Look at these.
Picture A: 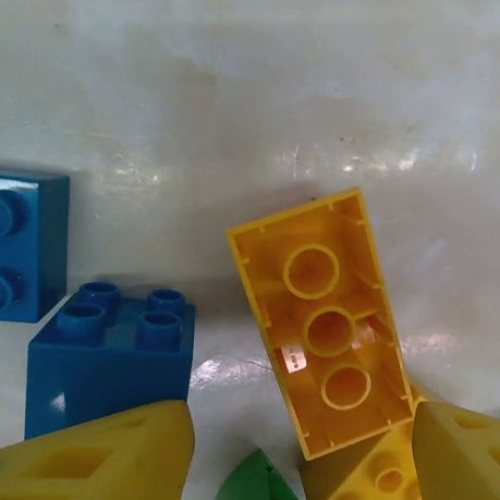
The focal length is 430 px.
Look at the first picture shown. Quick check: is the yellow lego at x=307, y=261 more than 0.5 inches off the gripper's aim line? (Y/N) Y
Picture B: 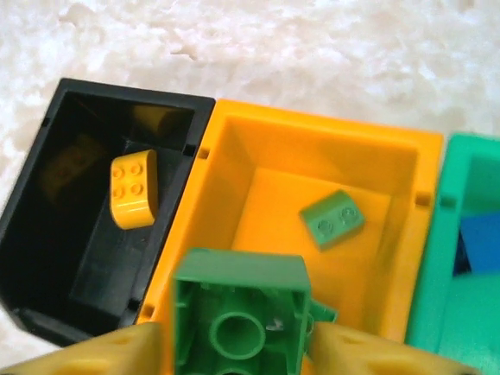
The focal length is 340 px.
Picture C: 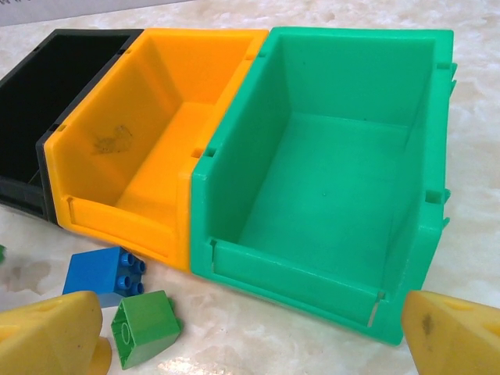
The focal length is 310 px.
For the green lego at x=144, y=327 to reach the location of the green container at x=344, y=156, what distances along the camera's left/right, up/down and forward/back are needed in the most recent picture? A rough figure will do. 5 inches right, 4 inches up, 2 inches forward
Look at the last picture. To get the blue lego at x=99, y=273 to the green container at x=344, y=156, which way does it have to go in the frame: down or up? Up
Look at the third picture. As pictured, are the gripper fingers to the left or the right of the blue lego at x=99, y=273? Right
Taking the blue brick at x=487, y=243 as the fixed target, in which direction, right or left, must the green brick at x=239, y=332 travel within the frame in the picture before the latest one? Right
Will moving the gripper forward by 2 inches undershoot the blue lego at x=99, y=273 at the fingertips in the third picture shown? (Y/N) Y
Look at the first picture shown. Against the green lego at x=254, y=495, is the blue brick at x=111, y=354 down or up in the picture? Up
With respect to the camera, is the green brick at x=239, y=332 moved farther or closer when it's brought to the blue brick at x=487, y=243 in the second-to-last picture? Farther
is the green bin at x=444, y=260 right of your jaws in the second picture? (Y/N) Y
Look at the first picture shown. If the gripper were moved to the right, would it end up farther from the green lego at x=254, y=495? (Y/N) Y
